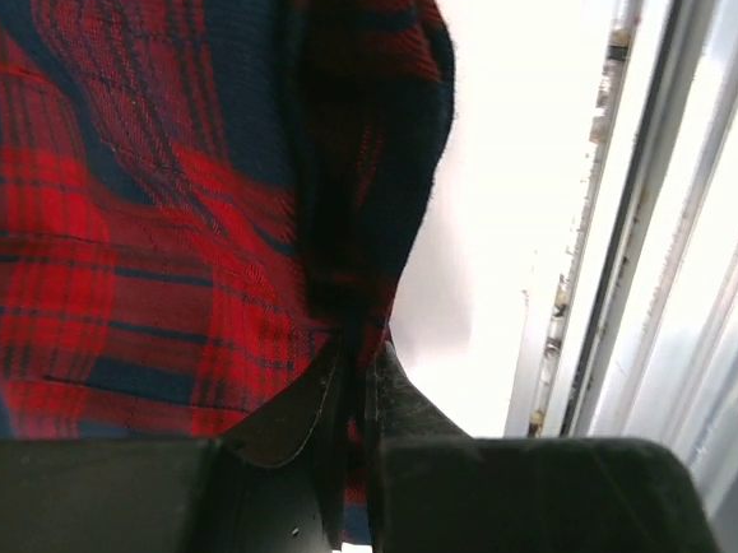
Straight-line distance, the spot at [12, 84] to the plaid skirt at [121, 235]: 6 centimeters.
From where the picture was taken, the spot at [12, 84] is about 17 centimeters away.
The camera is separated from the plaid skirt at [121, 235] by 19 centimeters.
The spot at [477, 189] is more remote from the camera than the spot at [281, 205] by 6 centimeters.
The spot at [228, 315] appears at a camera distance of 19 centimeters.
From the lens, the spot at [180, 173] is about 16 centimeters away.
